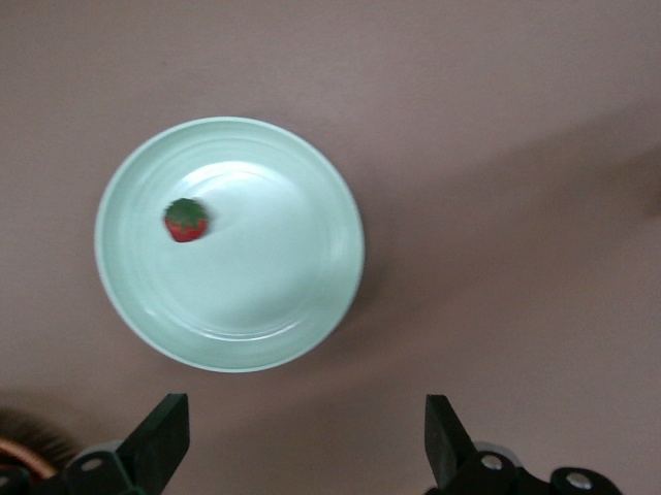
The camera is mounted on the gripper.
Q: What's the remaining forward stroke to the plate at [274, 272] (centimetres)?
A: approx. 16.3 cm
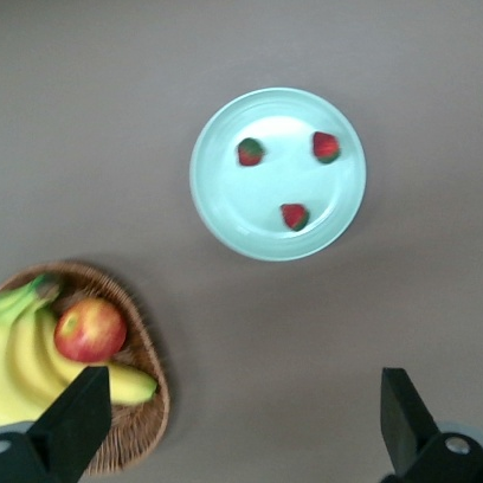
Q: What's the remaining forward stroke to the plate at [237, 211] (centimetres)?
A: approx. 38.5 cm
